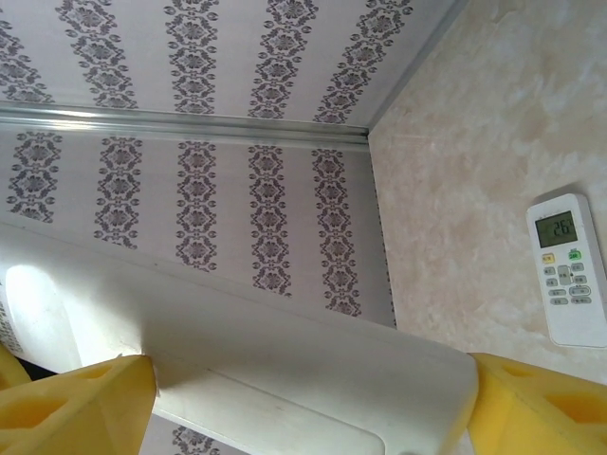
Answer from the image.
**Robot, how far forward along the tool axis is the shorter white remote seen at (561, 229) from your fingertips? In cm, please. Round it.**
23 centimetres

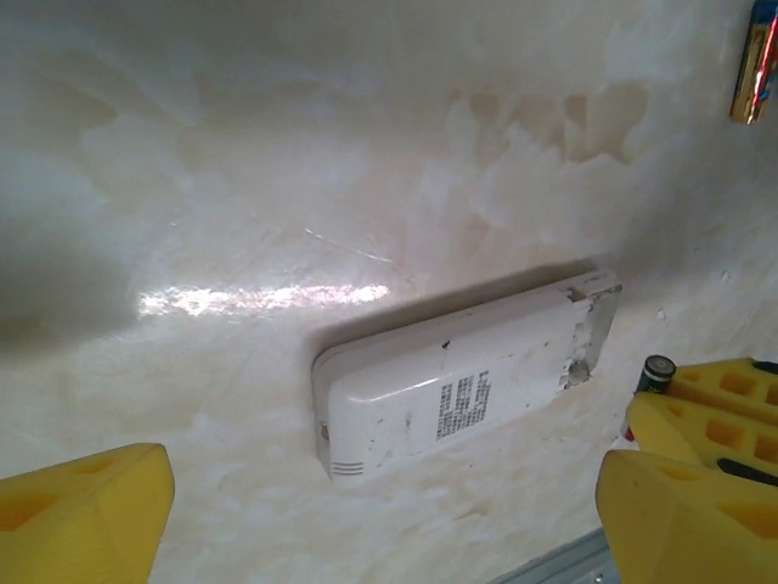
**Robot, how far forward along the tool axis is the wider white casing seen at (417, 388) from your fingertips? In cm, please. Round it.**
5 centimetres

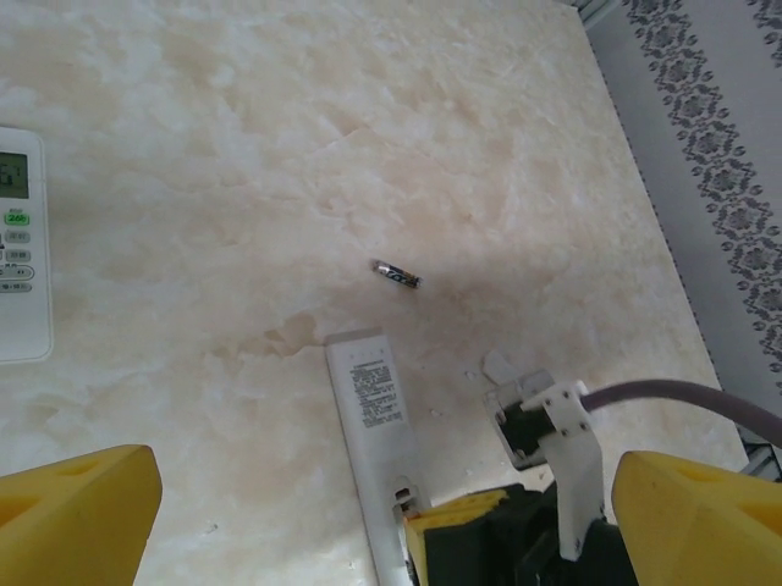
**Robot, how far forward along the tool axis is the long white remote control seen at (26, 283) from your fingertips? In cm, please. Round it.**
15 centimetres

